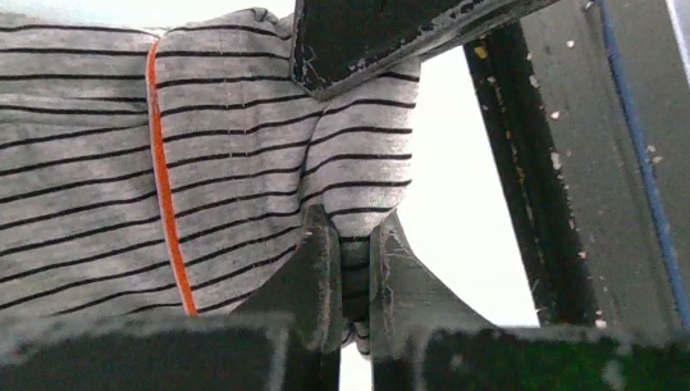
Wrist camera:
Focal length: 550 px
The point at pixel (13, 167) — depth? [centimetres] 14 centimeters
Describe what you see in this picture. A close-up shows my dark gripper fingers at a bunched grey fabric with black stripes and an orange line, against a bright white background, with dark, worn-looking parts on the right.
Which of the two, the point at (240, 149) or the point at (551, 263), is further from the camera? the point at (551, 263)
Is it the point at (622, 95) or the point at (272, 137) that's closer to the camera? the point at (272, 137)
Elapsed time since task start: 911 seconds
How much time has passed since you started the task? 911 seconds
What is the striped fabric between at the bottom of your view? The gripper's fingers
Is the camera more than 7 centimeters away from the point at (1, 248)? True or false? true
